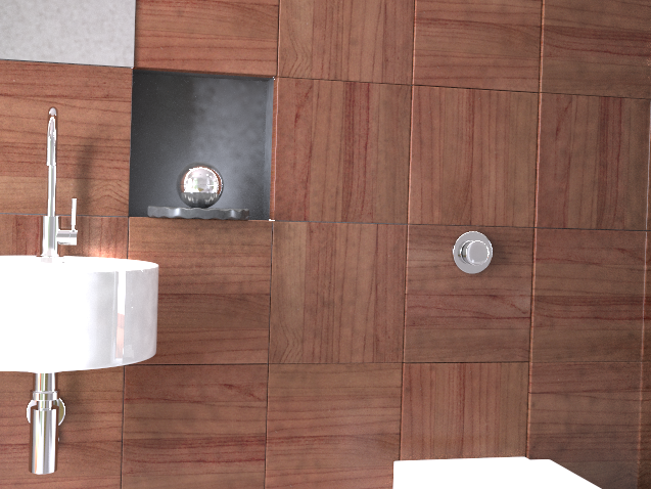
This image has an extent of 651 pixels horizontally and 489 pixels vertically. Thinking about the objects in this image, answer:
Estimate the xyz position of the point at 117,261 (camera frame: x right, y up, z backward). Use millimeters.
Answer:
(-428, -35, -1842)

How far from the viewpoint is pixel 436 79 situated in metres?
2.09

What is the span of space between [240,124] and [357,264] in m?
0.42

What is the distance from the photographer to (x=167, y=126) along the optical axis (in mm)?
2041

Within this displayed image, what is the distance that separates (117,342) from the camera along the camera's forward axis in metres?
1.55

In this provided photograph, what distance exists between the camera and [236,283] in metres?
1.99

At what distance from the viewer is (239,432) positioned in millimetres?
2006

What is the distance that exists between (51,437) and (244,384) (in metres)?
0.45

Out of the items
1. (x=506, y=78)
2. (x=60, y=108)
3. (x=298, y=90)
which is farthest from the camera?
(x=506, y=78)

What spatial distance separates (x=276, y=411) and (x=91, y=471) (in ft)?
1.37

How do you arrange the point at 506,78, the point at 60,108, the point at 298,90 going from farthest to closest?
the point at 506,78
the point at 298,90
the point at 60,108

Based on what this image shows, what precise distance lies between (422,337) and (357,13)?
75 cm

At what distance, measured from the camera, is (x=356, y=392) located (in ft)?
6.81

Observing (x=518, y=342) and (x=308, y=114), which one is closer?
(x=308, y=114)

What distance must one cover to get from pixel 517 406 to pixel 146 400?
2.86 feet

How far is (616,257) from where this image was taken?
7.32 feet

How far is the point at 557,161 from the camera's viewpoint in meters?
2.17

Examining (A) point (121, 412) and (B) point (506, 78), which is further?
(B) point (506, 78)

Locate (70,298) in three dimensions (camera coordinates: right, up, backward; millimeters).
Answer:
(-426, -90, -1493)

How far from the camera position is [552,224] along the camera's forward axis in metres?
2.18

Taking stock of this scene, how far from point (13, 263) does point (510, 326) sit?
1137mm

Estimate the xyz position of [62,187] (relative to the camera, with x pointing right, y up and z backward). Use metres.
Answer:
(-0.55, 0.12, -1.87)

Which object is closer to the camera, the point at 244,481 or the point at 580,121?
the point at 244,481
